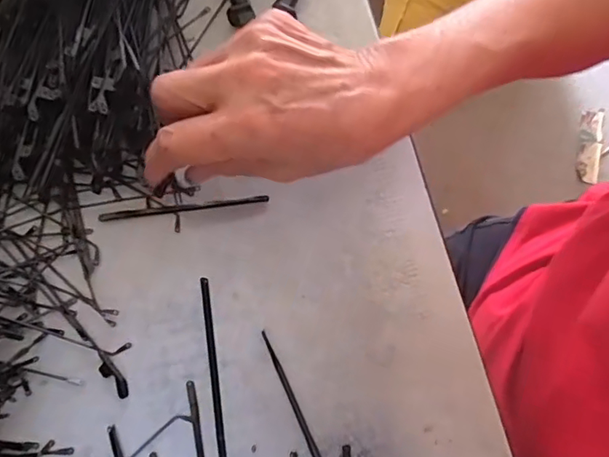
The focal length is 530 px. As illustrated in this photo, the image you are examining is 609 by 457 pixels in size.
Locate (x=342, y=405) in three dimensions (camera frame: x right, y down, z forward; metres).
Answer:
(0.021, 0.097, 0.290)

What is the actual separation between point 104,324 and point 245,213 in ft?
0.333

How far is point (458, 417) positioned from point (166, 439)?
0.518ft

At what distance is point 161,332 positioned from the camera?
30.1 centimetres

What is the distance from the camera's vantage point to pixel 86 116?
0.990 feet

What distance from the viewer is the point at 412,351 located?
0.973 ft

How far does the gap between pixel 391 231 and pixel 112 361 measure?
176 mm

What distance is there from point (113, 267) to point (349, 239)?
0.139 m

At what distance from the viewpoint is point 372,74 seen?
0.858 ft

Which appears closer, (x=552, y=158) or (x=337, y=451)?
(x=337, y=451)

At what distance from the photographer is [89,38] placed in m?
0.315

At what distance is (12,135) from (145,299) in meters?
0.122

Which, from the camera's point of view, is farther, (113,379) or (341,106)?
(113,379)

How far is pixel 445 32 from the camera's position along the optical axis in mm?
273

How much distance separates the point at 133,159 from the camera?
330 millimetres

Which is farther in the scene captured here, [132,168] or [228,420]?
[132,168]

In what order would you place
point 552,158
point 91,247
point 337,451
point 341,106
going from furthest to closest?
point 552,158 → point 91,247 → point 337,451 → point 341,106

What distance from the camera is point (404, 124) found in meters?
0.265

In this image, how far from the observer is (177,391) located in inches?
11.54

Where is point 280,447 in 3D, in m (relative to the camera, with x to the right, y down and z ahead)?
(-0.013, 0.118, 0.285)

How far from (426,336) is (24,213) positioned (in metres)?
0.245

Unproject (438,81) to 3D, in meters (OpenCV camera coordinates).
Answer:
(0.068, -0.075, 0.266)

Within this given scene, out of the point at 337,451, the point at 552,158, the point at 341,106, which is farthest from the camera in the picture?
the point at 552,158
